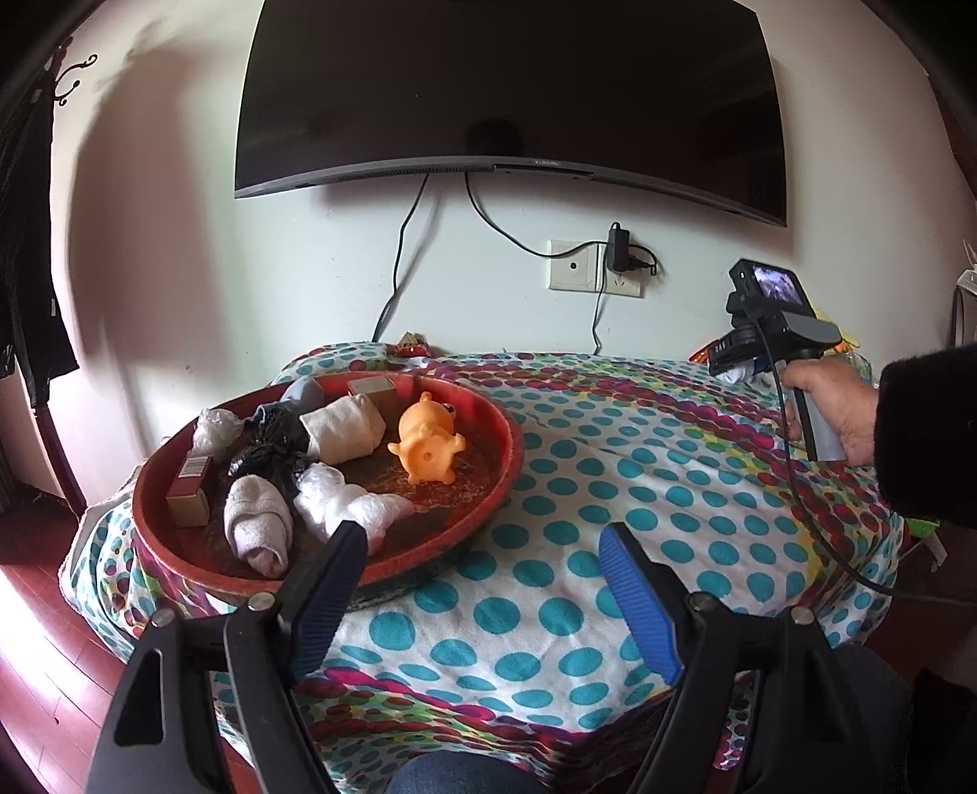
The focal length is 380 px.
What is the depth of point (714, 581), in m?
0.19
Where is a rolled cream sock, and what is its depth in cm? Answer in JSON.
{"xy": [344, 428], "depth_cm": 30.2}
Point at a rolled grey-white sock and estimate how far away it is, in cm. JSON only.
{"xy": [257, 532], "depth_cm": 18.6}
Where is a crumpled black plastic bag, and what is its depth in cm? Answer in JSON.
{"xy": [272, 449], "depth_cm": 28.2}
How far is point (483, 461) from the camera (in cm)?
32.9
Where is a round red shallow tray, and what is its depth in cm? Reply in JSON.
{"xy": [512, 455], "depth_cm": 26.3}
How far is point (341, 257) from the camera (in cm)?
57.2
